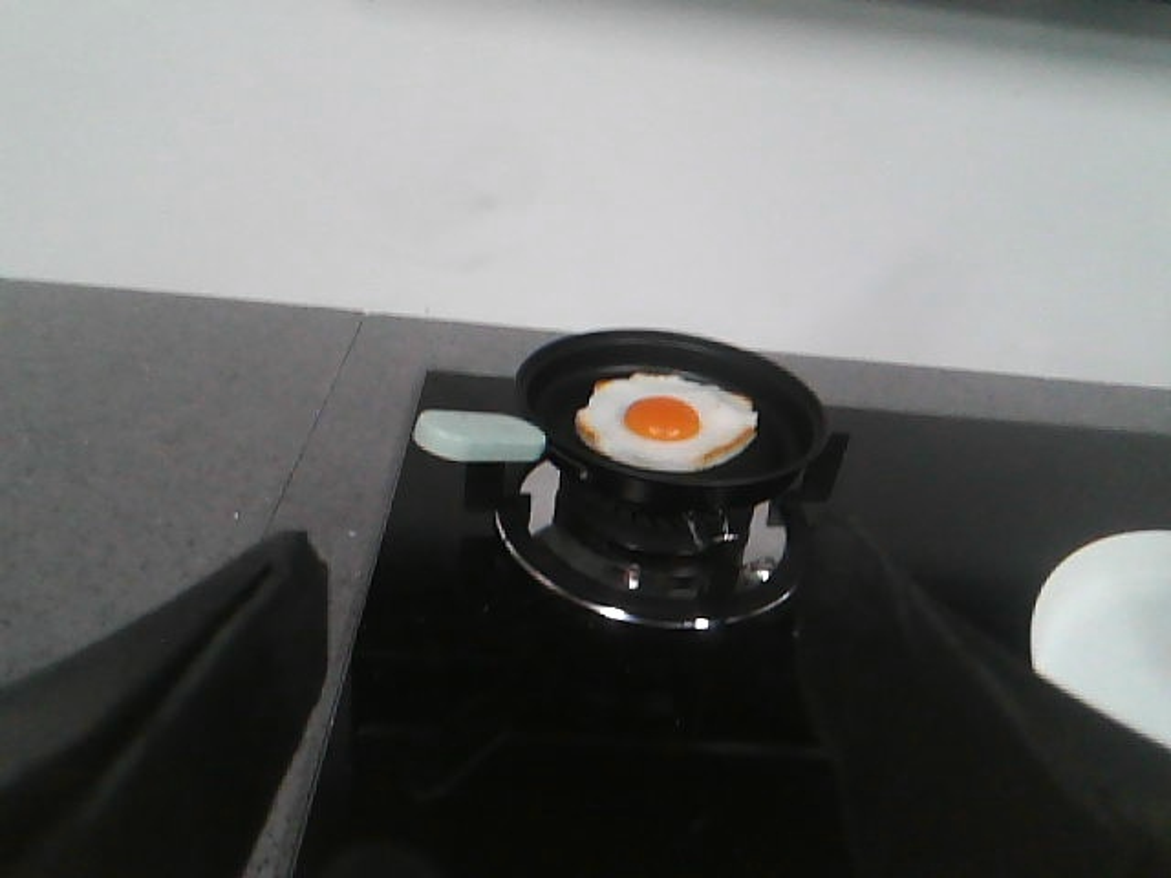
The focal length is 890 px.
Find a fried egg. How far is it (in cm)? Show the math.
Pixel: (652, 421)
Opposite edges: (582, 409), (752, 437)
Size in pixels = √((752 − 582)² + (437 − 409)²) = 172 px
True size ≈ 9.3 cm
Depth = focal length × true size ÷ size in pixels = 890 × 9.3 ÷ 172 = 48.1 cm
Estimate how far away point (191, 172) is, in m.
0.677
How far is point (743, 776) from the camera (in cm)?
37.2
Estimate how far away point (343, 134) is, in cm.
66.7
